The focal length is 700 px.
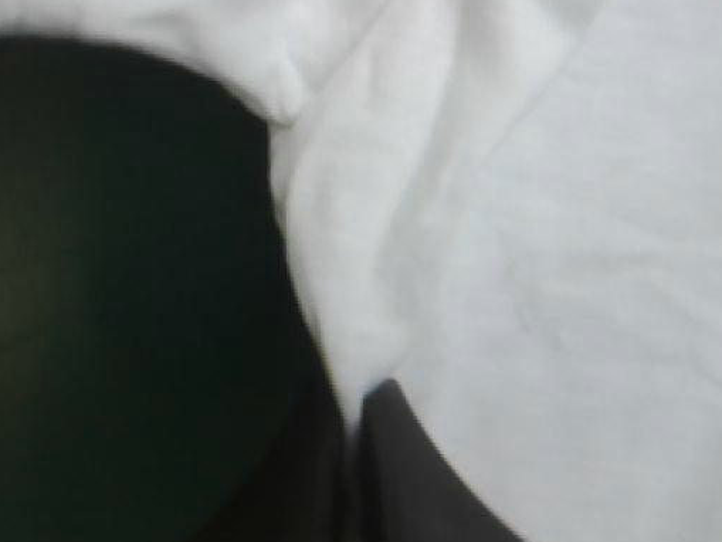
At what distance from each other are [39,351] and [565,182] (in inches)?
4.40

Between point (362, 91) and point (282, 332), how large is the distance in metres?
0.051

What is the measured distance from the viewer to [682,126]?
14.4 cm

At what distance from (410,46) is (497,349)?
0.066 meters

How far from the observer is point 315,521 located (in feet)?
0.251

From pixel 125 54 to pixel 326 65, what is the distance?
3.7cm

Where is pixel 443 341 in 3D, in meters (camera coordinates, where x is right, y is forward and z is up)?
(0.017, 0.150, -0.015)

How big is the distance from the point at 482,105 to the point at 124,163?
0.232 ft

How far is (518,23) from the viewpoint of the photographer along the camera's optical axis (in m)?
0.135

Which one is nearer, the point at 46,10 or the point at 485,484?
the point at 46,10

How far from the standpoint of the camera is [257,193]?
13.5cm

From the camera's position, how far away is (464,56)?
0.137 m

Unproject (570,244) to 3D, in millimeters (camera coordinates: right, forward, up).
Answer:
(44, 148, 6)

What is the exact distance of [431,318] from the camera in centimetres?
14.8

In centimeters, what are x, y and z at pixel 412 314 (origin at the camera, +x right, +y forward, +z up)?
(1.1, 14.5, -0.9)

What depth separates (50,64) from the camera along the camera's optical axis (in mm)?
126

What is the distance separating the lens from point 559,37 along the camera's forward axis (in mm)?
137

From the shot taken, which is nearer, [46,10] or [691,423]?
[46,10]

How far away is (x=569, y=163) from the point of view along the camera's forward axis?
144 millimetres

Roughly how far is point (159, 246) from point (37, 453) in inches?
2.04
